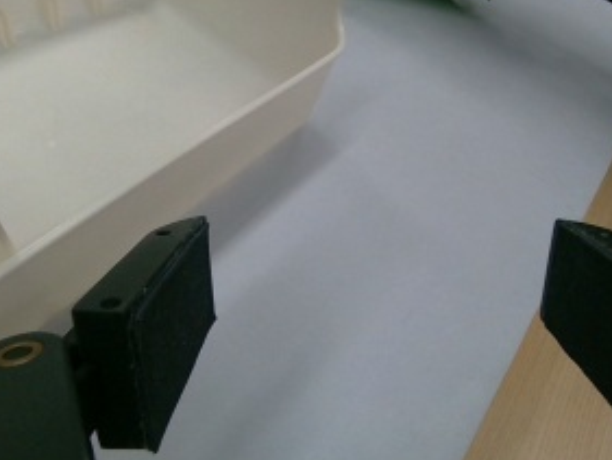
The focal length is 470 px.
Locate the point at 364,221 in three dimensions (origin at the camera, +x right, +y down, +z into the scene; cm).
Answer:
(2.8, -0.4, 22.2)

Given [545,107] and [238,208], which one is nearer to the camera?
[238,208]

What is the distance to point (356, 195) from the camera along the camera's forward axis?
230 millimetres

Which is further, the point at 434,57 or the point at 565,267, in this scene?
the point at 434,57

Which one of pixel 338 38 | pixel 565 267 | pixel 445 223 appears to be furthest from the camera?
pixel 445 223

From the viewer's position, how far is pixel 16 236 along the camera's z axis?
0.589 ft

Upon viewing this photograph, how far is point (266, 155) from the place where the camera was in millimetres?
231

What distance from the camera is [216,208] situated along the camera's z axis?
0.21 metres

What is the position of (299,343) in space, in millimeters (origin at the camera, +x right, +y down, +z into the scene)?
(-2, 43, 180)

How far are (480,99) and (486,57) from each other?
0.173 feet

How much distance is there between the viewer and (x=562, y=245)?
9.2cm

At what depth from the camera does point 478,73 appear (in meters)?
0.32

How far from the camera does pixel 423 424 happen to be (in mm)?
172

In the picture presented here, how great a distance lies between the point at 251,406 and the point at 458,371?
0.08m

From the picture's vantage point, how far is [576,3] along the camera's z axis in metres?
0.43

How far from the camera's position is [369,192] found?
0.23 meters

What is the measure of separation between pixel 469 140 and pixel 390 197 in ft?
0.26

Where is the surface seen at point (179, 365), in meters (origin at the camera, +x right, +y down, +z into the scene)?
(-0.022, 0.024, 0.085)

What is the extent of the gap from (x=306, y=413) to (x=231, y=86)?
170mm

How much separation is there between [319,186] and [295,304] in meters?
0.06

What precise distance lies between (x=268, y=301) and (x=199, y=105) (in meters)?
0.11

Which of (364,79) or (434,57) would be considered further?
(434,57)

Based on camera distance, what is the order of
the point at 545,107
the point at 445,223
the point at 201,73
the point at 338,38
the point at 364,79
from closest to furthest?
the point at 338,38 → the point at 445,223 → the point at 201,73 → the point at 364,79 → the point at 545,107
